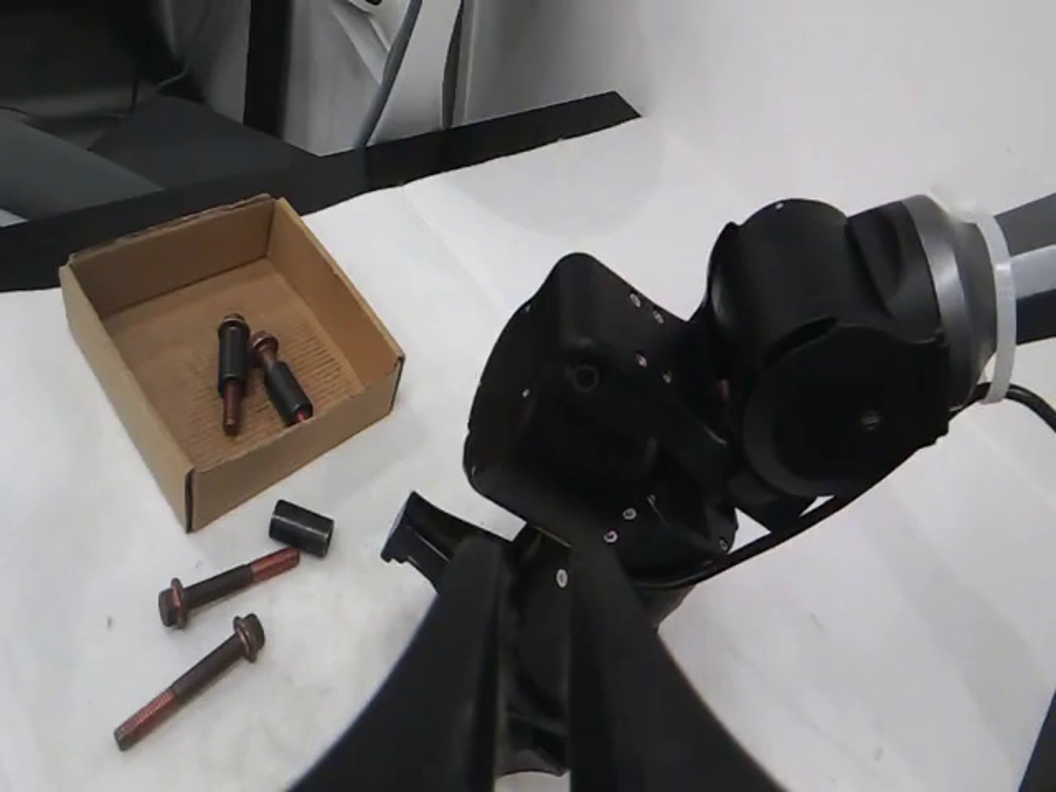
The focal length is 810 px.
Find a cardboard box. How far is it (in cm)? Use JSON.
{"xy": [355, 315], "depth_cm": 49.3}
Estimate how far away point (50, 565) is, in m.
0.38
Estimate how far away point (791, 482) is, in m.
0.26
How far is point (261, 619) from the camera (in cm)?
38.2
